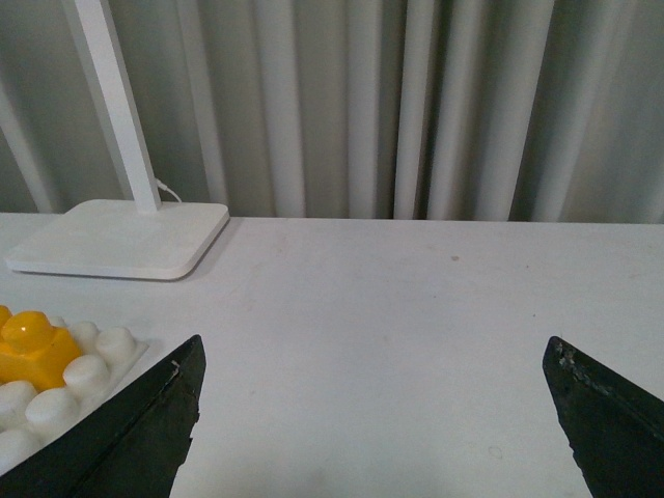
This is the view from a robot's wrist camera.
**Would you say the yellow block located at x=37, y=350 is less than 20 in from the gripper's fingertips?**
yes

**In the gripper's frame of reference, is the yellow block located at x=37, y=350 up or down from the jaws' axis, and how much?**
4.4 in down

